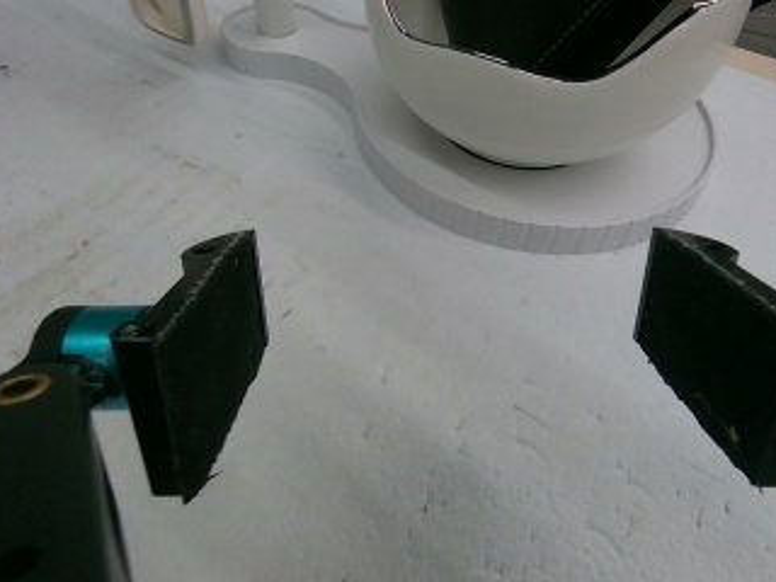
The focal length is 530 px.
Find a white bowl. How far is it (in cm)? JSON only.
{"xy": [537, 122], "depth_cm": 16.9}
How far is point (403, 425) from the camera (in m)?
0.16
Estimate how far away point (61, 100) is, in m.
0.26
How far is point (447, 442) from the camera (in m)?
0.16
